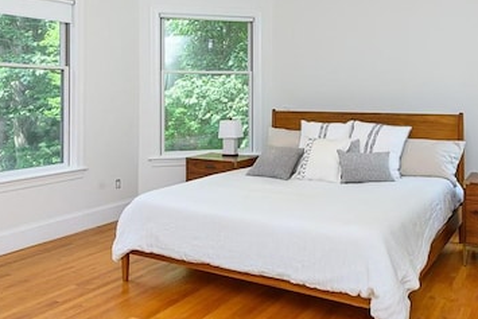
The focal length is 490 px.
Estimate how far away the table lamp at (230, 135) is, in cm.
510.2
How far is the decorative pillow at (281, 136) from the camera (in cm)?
478.1
